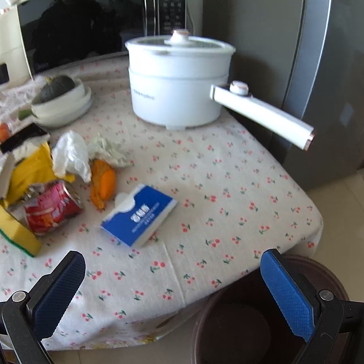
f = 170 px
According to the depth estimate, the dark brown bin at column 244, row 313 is 42.9cm from the camera.
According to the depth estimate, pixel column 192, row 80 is 35.1cm from the camera.
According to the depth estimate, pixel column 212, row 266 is 23.2cm from the camera.
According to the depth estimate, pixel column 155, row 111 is 40.5cm from the camera.
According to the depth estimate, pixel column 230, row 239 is 25.8cm from the camera.
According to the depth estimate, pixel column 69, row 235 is 24.9cm from the camera.
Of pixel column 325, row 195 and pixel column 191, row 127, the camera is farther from pixel column 325, row 195.
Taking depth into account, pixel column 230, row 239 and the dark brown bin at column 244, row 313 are 32.3cm apart.
